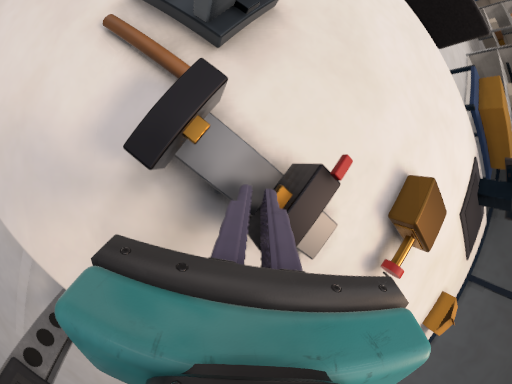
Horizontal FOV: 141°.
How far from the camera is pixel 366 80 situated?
0.333 m

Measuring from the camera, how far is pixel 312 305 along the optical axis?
0.201ft

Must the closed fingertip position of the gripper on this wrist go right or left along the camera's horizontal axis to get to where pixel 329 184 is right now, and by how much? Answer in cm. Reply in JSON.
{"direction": "right", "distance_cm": 7.7}

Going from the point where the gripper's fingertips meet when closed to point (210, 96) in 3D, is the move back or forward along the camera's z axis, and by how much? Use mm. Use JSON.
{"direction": "back", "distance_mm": 40}

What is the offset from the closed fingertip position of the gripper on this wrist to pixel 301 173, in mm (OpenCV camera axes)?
(51, -27, 22)

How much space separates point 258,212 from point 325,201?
0.085 meters

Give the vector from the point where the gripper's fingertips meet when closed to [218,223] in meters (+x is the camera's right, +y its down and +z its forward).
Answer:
(-0.054, 0.039, 0.083)

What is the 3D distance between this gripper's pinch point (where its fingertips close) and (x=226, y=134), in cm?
9.3

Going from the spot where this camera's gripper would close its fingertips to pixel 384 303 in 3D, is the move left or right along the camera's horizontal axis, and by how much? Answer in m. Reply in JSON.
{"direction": "right", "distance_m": 0.050}

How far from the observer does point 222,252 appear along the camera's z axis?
97 mm

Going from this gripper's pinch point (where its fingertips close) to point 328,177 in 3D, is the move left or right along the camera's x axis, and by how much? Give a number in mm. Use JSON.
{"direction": "right", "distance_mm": 76}

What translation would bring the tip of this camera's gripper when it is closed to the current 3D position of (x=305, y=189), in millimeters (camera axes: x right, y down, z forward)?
(49, -9, -4)

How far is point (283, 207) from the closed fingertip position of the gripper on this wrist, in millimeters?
30

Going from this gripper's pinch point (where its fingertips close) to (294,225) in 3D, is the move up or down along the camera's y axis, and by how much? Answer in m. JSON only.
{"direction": "down", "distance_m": 0.028}

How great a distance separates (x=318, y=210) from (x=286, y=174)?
0.237 feet

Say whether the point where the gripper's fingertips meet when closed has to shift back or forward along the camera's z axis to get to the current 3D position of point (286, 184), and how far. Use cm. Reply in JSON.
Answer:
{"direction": "forward", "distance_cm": 3.6}

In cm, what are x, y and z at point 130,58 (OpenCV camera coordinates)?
(-18.4, -19.6, 22.1)

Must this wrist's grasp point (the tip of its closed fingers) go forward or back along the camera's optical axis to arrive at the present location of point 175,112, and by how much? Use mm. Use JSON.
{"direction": "back", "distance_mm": 47}

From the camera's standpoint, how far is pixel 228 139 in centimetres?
24.8

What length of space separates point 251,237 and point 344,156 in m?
0.133
